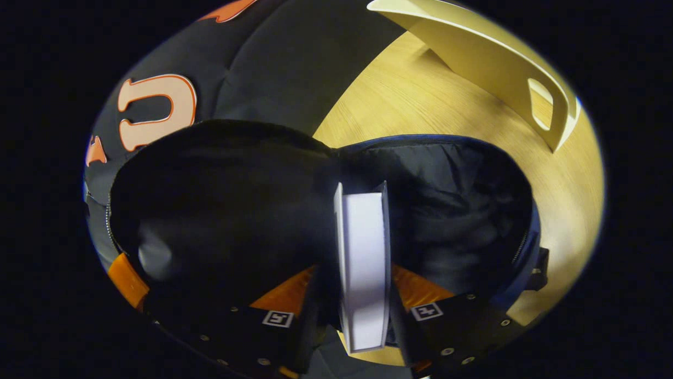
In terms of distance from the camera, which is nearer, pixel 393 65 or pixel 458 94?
pixel 458 94

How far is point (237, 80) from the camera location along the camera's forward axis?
0.902ft

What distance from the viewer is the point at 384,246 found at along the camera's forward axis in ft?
0.34

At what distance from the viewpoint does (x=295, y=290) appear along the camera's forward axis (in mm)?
88

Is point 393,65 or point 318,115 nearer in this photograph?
point 393,65

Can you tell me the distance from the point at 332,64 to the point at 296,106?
16.5 cm

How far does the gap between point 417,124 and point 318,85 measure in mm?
292

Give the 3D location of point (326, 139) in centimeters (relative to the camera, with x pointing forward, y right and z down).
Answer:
(47.0, -2.7, -15.7)

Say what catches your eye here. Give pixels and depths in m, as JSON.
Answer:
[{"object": "white-edged book", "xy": [364, 265], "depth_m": 0.099}, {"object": "table", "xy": [416, 106], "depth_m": 0.251}]

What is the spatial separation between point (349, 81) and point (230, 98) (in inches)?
12.49

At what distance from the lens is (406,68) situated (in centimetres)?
26.1

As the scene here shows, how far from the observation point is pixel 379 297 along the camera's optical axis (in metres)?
0.09

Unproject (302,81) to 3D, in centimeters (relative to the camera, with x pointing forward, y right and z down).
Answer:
(35.8, -8.5, -30.5)

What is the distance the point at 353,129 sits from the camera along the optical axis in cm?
38.2

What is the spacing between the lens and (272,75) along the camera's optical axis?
1.013ft

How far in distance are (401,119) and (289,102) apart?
0.969ft

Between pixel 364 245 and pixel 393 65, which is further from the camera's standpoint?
pixel 393 65

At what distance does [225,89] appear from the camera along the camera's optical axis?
0.28 m
